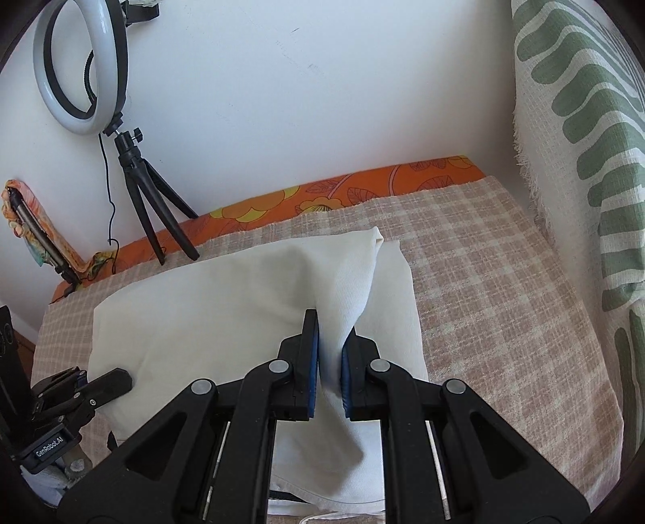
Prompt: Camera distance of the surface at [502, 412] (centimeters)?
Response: It's roughly 13.6 cm from the lens.

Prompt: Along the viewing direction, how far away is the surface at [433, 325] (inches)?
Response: Estimated at 8.1 in.

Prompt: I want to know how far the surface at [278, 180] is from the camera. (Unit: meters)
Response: Estimated at 0.373 m.

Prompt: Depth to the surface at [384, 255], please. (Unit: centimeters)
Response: 20.1 cm, roughly.

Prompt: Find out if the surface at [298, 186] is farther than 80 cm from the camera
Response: No.

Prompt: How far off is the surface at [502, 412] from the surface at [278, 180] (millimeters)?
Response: That's roughly 408 mm.

